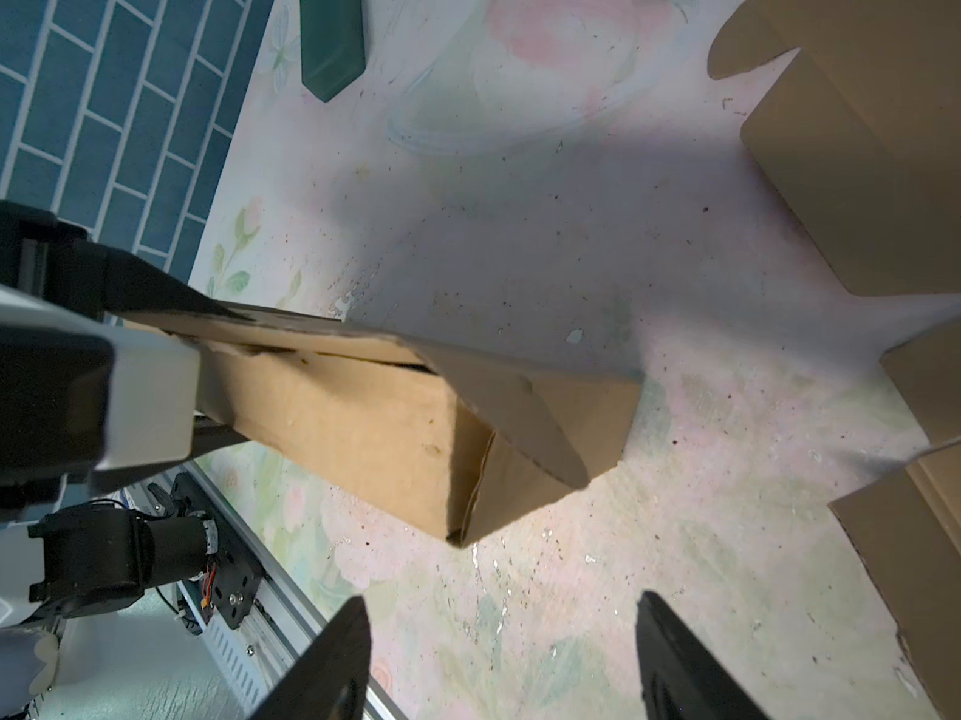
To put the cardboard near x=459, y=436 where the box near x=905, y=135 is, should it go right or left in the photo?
right
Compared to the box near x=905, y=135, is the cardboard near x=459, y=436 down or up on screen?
down
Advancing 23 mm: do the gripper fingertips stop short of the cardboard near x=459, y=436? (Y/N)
Y
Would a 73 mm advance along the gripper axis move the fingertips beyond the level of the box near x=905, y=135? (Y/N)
N
